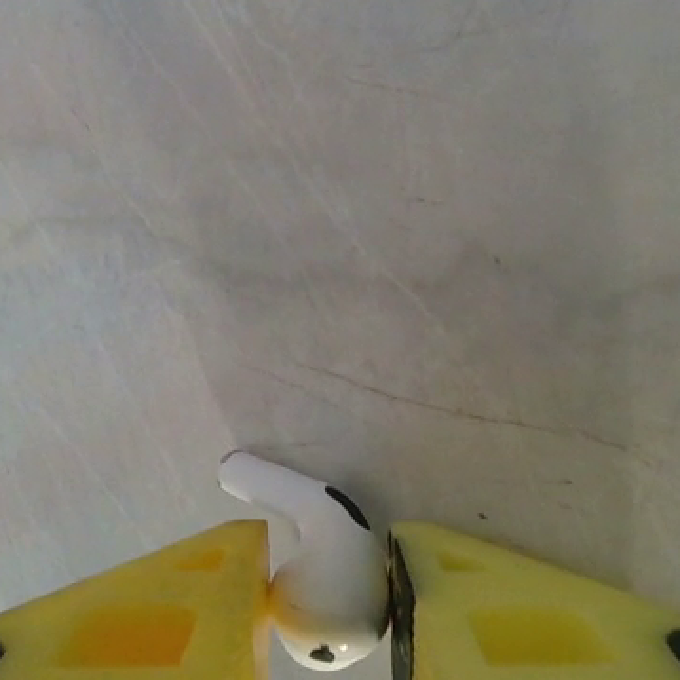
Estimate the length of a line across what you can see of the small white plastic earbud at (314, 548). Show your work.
Real size: about 2.7 cm
Opposite edges: (282, 466), (360, 660)
Size in the image = sqrt((360 - 282)^2 + (660 - 466)^2) = 209 px
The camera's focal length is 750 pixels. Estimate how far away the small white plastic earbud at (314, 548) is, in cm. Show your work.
Depth = focal length * real size / size in the image = 750 * 2.7 / 209 = 9.7 cm
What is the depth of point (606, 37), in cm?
6.5
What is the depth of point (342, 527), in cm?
9.2
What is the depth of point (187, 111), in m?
0.102
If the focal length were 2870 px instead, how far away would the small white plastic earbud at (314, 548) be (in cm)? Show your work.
Depth = focal length * real size / size in the image = 2870 * 2.7 / 209 = 37.1 cm
